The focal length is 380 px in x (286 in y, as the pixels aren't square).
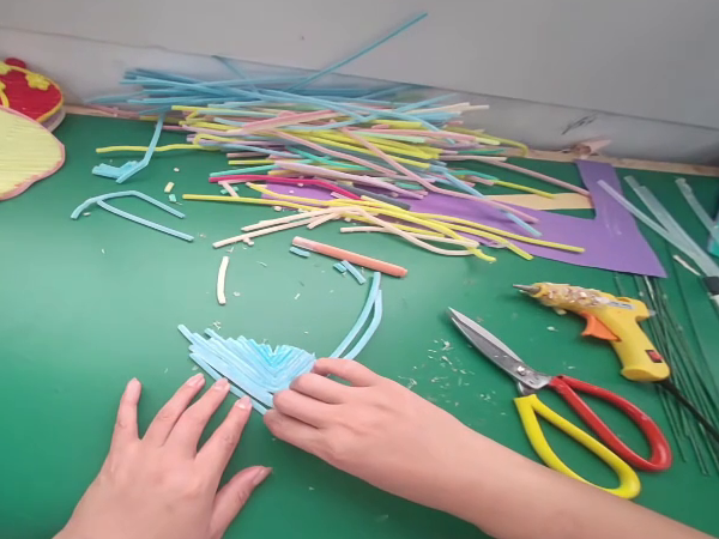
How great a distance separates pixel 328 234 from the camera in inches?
16.66

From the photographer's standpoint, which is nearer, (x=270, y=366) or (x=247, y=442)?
(x=247, y=442)

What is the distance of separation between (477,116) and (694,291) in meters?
0.373

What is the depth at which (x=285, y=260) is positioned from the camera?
1.256ft

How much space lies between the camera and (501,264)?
48.4 cm

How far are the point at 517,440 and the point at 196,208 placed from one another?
1.319 ft

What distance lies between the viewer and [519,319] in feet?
1.440

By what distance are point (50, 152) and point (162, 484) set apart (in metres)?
0.450

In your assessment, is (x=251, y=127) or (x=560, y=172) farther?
(x=560, y=172)

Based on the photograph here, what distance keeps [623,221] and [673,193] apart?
123 mm

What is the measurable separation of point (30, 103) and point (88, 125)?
71 mm

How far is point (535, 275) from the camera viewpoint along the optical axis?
0.492 meters

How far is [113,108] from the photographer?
0.448m

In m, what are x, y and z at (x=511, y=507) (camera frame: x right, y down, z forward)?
(0.074, 0.164, 0.224)

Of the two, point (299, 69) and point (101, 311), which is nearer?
point (101, 311)

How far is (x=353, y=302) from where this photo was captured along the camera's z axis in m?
0.379

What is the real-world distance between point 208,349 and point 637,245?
0.525 meters

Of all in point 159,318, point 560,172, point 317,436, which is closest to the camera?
point 317,436

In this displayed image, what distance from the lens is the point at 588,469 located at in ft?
1.173

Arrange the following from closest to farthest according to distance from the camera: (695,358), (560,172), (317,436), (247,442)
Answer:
(317,436), (247,442), (695,358), (560,172)

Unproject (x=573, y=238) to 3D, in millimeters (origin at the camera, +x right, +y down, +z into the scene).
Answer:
(227, -44, 547)

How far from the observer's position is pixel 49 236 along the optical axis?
0.305m

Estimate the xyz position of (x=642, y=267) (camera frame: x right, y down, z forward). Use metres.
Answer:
(0.292, 0.001, 0.551)
